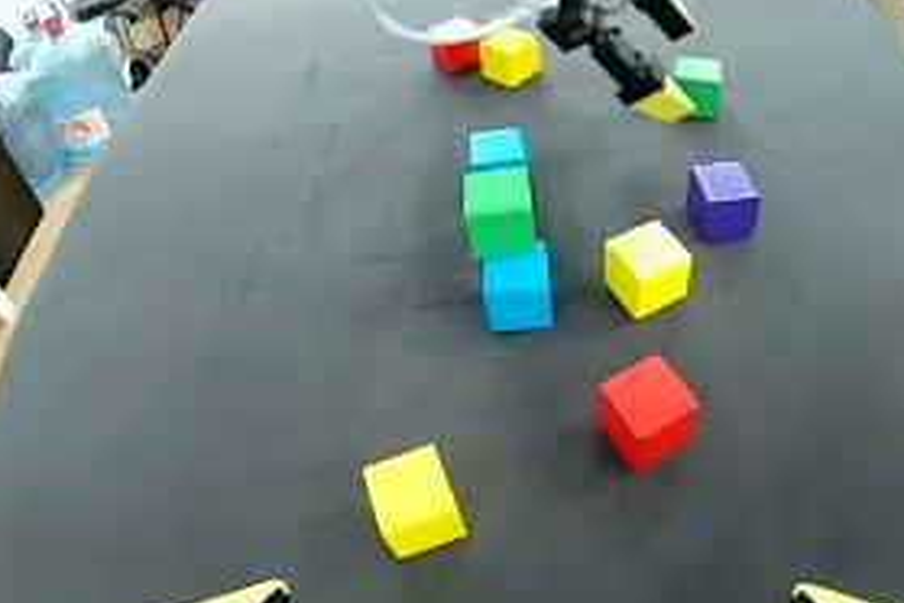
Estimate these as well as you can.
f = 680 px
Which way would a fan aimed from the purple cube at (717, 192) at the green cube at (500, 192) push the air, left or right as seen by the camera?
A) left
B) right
A
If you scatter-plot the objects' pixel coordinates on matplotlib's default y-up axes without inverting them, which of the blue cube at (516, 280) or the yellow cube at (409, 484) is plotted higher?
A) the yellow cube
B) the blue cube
A
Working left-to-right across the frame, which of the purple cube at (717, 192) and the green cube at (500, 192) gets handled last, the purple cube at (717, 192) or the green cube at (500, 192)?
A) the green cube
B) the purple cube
B
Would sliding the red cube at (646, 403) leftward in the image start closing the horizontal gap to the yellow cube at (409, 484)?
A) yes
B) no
A
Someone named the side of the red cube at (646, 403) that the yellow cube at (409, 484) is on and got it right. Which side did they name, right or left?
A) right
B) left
B
